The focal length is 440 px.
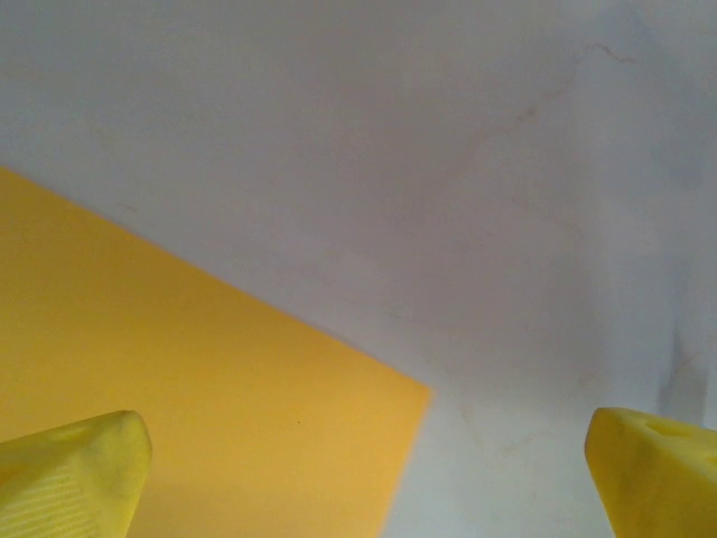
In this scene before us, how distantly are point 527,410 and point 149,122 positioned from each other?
8.94 inches

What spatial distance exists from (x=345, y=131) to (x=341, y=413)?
11.0 cm

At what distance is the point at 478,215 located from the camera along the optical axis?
0.706 feet

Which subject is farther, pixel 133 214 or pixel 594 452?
pixel 133 214

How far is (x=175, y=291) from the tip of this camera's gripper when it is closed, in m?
0.08

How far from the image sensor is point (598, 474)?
0.294 feet

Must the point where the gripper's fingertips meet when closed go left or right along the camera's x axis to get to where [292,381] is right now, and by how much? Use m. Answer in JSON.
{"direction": "left", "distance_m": 0.026}

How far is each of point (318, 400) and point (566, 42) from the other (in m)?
0.24

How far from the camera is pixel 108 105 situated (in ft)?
0.41

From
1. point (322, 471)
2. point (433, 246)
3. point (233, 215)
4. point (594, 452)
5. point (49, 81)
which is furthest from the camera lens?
point (433, 246)

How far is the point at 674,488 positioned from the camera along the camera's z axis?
0.225 feet

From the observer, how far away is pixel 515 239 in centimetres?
23.2

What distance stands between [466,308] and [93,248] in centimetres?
15.6

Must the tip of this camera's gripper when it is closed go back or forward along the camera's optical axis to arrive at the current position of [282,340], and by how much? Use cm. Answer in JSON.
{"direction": "forward", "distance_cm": 6.4}

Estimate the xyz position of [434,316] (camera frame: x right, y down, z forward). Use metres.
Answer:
(0.034, 0.022, 0.200)

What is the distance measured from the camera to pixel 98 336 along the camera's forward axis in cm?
12.5

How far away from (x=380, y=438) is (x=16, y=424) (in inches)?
4.91

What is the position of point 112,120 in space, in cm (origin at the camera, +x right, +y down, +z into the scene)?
(-7.1, -4.2, 12.5)

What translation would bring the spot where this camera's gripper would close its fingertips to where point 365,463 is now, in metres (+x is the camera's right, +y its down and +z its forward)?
(0.001, 0.045, 0.087)

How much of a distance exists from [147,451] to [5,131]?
0.09 metres

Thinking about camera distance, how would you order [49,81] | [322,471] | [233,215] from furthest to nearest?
[322,471]
[233,215]
[49,81]

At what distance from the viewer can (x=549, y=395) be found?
0.833ft

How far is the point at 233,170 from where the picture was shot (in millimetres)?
146

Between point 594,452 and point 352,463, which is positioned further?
point 352,463

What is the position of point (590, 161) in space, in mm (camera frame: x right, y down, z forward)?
(145, -67, 274)

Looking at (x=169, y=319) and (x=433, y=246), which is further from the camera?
(x=433, y=246)

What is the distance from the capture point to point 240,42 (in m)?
0.15
